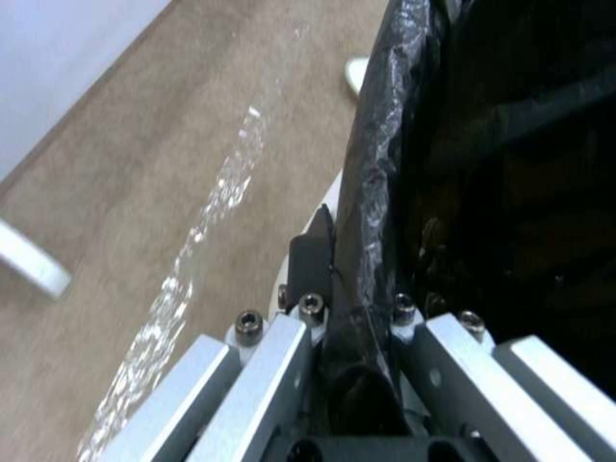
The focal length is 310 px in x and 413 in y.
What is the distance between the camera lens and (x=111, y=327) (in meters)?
0.390

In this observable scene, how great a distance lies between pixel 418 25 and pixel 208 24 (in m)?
0.599

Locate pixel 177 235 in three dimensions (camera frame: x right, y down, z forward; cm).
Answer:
(-18.8, 0.5, 45.1)

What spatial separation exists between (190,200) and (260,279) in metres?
0.143

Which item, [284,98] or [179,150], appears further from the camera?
[284,98]

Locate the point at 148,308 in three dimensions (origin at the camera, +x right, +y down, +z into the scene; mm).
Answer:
(-207, 76, 405)

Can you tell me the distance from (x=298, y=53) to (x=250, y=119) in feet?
0.548

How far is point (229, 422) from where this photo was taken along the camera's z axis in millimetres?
63

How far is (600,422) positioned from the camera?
6.1 centimetres

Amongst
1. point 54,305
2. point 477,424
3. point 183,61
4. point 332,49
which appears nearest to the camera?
point 477,424

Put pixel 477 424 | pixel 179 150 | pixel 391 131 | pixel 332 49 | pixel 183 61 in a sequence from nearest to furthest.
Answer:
1. pixel 477 424
2. pixel 391 131
3. pixel 179 150
4. pixel 183 61
5. pixel 332 49

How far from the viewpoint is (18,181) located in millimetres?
436

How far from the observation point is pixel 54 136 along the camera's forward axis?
46.3 centimetres

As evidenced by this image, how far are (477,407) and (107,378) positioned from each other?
0.419 meters

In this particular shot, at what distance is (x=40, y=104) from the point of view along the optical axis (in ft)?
1.381

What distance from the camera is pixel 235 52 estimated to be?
1.984 ft

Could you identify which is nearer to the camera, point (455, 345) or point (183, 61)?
point (455, 345)

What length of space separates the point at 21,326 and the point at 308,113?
47.3cm

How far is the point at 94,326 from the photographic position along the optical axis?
1.268 ft

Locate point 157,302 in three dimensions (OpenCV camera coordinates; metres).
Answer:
(-0.198, 0.071, 0.411)

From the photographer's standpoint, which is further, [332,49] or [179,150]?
[332,49]

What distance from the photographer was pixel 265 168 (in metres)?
0.520

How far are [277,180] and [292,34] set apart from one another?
0.279 meters
